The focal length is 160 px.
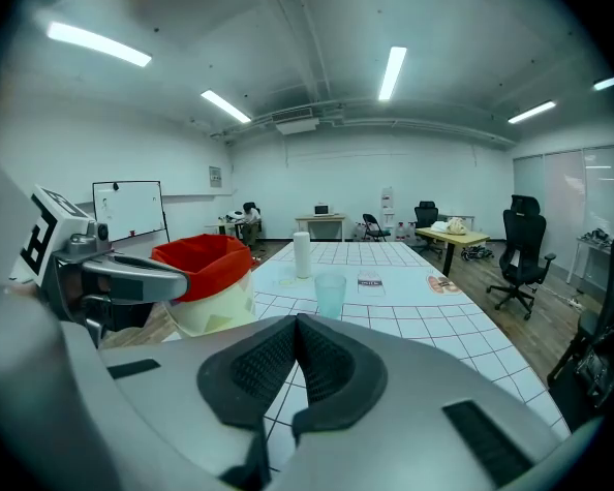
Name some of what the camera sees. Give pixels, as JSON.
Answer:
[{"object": "whiteboard", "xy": [128, 208]}]

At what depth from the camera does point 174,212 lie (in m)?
2.505

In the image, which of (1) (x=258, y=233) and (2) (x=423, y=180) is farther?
(1) (x=258, y=233)

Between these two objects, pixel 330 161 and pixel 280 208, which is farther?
pixel 280 208

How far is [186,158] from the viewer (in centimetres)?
259.4

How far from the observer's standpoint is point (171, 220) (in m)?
2.460

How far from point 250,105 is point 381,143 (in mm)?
3189

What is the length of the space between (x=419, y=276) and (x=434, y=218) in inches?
122.19

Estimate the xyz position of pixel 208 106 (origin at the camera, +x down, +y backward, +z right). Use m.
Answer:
(-2.790, -2.125, -1.969)

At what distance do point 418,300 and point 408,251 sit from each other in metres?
0.491

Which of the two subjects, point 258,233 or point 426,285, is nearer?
point 426,285

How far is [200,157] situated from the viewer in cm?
294.7

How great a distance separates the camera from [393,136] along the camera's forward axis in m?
2.940

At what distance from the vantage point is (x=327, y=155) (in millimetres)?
3422

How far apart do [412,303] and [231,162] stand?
5.197 m

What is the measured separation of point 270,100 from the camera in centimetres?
265.9

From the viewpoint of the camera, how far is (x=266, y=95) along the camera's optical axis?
245.0 cm

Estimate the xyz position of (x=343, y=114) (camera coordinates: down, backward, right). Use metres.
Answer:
(-2.787, -2.680, 0.822)
